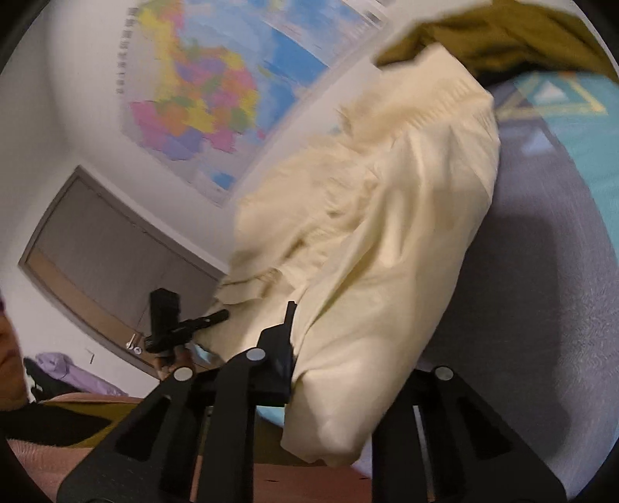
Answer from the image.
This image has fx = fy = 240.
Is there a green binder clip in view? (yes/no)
No
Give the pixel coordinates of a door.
(116, 252)
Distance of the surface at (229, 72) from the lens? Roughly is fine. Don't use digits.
Forty centimetres
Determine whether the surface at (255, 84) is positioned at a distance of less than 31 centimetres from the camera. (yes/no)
No
